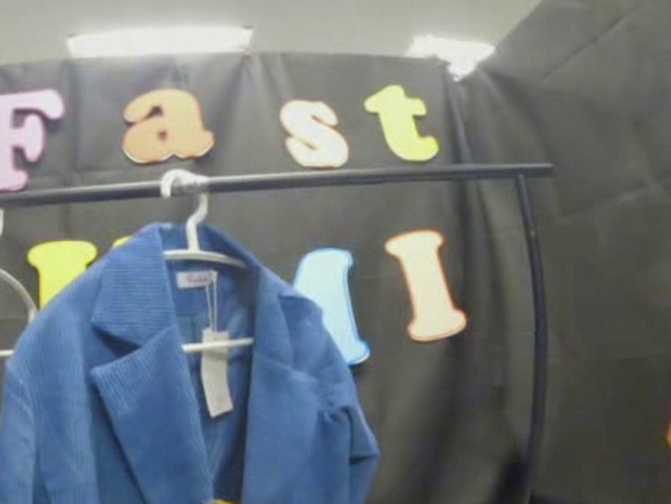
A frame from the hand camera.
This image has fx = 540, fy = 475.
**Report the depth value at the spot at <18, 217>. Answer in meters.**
1.06 meters

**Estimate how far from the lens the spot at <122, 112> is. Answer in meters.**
1.25 meters

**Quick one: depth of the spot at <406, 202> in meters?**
1.28 meters

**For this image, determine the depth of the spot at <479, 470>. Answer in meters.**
1.15 meters

